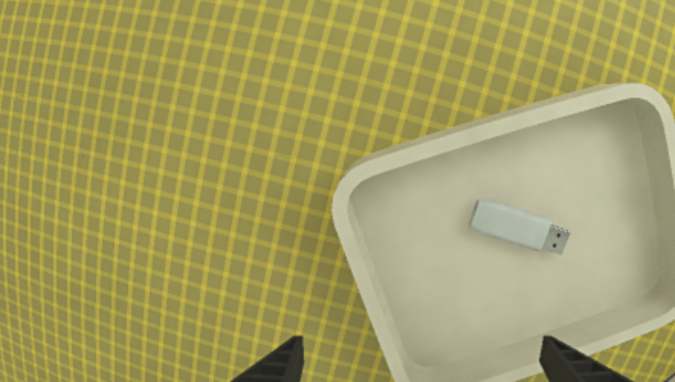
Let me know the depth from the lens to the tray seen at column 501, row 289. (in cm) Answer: The tray seen at column 501, row 289 sits about 22.3cm away.
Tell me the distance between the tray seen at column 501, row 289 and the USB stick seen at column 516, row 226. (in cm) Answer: It's about 3.5cm.
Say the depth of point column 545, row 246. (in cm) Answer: About 21.1cm from the camera.
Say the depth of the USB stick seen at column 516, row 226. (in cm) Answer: 20.9cm or so.
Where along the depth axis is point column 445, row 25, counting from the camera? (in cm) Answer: Depth: 20.6cm.
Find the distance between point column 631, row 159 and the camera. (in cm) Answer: The camera is 20.4cm from point column 631, row 159.
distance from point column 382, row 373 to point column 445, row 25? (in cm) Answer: 17.9cm or so.
